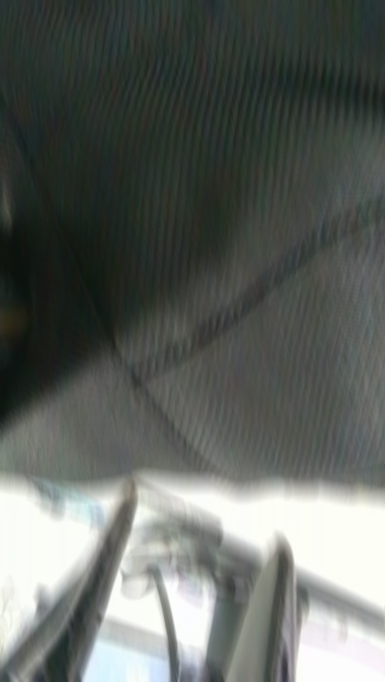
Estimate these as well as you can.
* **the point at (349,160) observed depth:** 0.075 m.
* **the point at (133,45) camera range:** 0.074 m.
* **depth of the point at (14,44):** 0.079 m.
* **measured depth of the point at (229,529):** 0.332 m.
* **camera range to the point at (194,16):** 0.072 m.
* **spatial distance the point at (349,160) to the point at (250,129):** 0.014 m.
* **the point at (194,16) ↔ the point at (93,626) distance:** 0.136 m.
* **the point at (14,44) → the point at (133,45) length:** 0.020 m.
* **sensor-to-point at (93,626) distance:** 0.136 m.
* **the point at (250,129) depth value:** 0.076 m.
